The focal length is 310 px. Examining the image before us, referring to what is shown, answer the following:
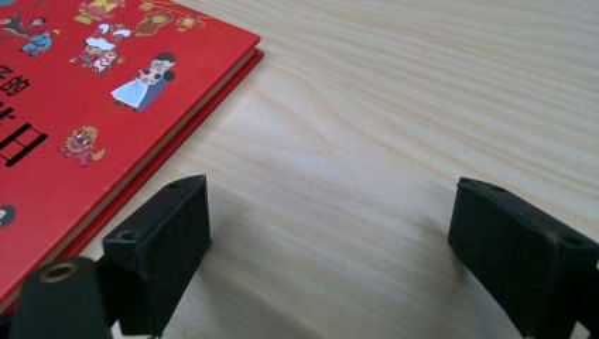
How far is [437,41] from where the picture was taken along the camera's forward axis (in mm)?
149

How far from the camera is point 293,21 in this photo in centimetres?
15.6

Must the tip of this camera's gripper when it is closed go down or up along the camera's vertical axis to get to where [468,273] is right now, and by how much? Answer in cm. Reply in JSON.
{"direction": "down", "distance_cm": 2.6}

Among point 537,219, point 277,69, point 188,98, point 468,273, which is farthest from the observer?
point 277,69

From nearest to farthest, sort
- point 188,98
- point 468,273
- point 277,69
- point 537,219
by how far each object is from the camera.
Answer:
point 537,219
point 468,273
point 188,98
point 277,69

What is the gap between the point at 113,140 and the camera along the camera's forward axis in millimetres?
107

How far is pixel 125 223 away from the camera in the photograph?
6.2 cm

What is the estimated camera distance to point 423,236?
0.10 m

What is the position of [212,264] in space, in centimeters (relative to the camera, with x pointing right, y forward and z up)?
(-2.7, 9.7, -3.0)

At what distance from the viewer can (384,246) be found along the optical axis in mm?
100

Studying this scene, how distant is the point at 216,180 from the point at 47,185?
53mm

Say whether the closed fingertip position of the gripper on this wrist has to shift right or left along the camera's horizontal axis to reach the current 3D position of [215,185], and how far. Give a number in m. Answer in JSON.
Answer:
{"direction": "left", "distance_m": 0.039}

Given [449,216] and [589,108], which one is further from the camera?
[589,108]

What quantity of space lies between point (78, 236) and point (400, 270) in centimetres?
10.4

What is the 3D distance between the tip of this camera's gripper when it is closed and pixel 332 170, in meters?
0.007

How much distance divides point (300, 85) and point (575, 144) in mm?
112

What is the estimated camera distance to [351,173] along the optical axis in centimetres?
11.3

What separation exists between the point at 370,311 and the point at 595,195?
0.09 meters

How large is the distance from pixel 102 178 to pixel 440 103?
131 millimetres

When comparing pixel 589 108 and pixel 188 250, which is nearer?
pixel 188 250

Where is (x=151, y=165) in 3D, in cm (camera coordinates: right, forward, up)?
(-5.4, 11.2, 0.1)

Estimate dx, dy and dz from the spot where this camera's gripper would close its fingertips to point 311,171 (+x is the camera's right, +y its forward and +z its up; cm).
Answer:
(-0.4, 0.1, 0.6)

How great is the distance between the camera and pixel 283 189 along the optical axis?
11.0 centimetres

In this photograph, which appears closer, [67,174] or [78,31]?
[67,174]

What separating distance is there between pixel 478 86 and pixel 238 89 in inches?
4.15

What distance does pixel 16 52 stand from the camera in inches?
5.05

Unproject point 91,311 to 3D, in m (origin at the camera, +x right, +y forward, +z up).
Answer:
(-0.031, 0.046, -0.021)
